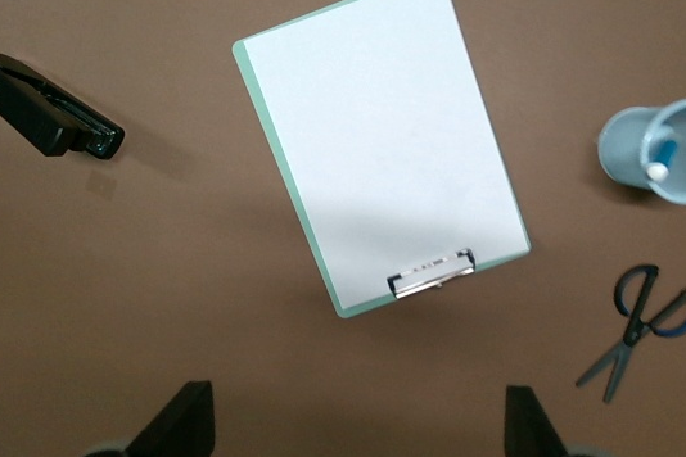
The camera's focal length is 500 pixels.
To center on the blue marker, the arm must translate right.
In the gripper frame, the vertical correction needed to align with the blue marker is 0.069 meters up.
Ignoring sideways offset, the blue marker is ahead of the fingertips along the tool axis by 0.251 meters.
